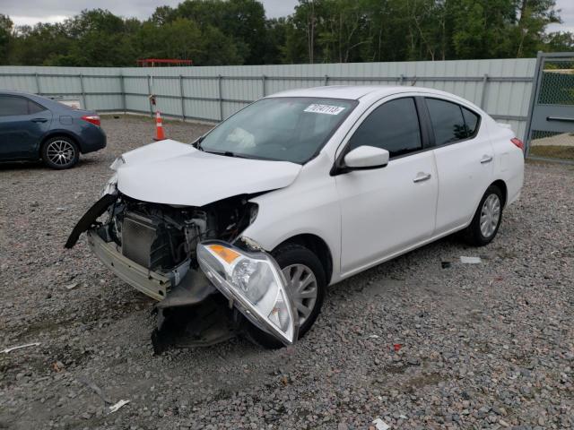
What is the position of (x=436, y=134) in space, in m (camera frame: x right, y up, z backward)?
(1.41, 0.76, -4.54)

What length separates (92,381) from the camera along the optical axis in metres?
3.08

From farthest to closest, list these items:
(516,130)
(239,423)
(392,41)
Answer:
(392,41), (516,130), (239,423)

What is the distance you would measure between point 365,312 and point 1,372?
268 cm

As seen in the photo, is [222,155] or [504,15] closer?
[222,155]

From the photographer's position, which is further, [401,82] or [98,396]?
[401,82]

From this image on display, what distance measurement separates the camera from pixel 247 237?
300cm

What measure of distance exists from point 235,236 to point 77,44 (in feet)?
254

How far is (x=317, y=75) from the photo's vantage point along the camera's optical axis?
50.8 ft

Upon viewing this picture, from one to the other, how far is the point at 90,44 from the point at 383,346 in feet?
238

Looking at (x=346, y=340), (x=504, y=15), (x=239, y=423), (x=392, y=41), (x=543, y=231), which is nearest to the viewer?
(x=239, y=423)

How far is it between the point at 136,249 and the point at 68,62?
70.0 m

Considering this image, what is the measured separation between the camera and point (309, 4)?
75062mm

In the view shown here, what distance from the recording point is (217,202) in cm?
313

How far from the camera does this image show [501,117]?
11570mm

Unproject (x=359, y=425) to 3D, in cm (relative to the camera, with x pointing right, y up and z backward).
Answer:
(40, -117, -268)

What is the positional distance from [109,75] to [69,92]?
7.28 ft

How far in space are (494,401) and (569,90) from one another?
9513mm

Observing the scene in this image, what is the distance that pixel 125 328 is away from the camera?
371cm

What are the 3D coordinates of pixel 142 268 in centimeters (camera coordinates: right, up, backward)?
(-96, -35, -318)

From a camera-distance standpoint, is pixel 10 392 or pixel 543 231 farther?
pixel 543 231

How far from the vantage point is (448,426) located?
266 cm

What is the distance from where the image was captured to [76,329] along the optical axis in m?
3.72
